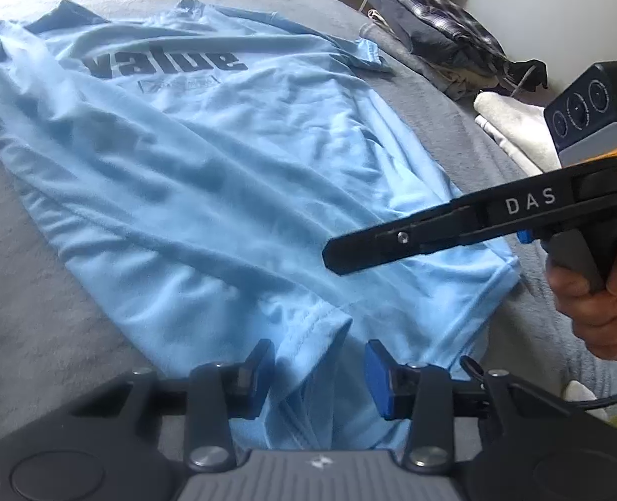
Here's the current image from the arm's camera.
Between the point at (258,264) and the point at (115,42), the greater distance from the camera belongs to the point at (115,42).
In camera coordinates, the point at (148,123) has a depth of 25 centimeters.
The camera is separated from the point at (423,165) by 36 centimeters.
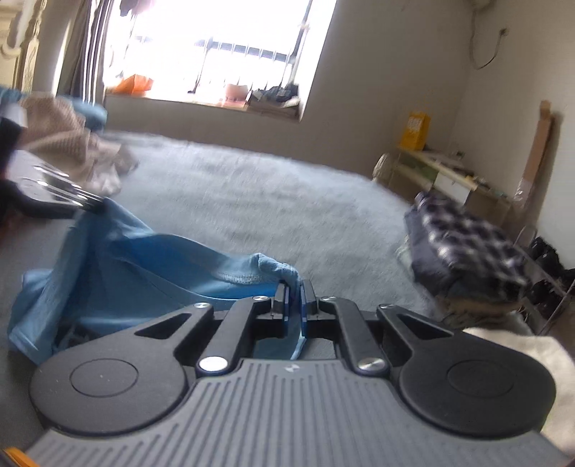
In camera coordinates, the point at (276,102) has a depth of 211 centimeters.
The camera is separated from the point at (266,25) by 199 centimeters.
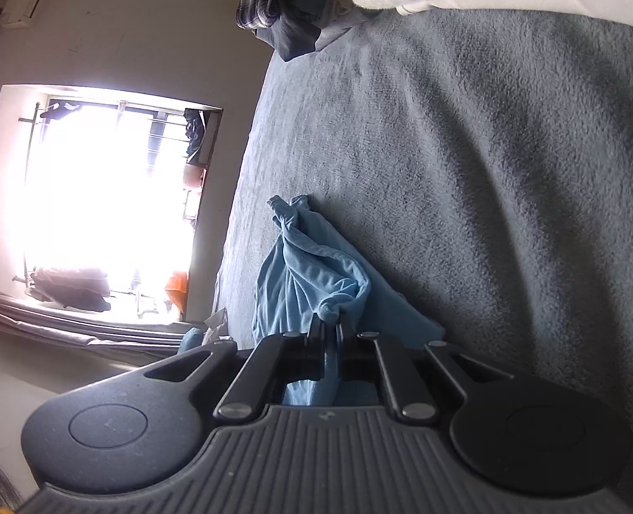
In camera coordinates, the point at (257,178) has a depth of 80 centimeters.
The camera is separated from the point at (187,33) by 147 centimeters.
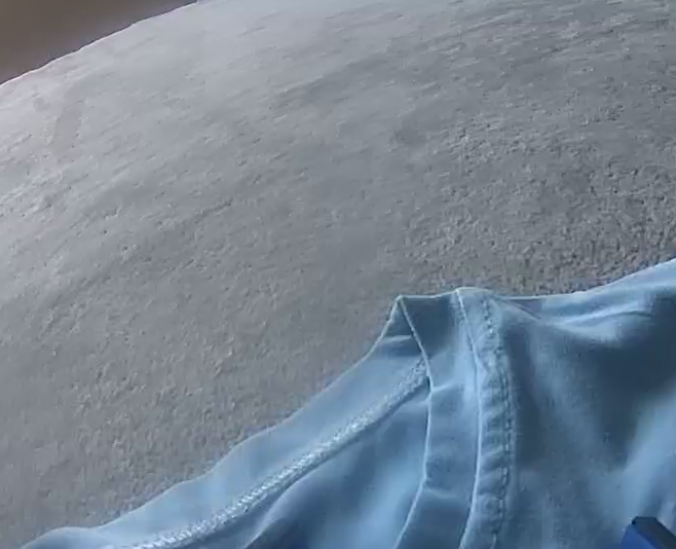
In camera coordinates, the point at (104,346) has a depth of 27 centimeters.
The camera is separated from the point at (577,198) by 28 centimeters.
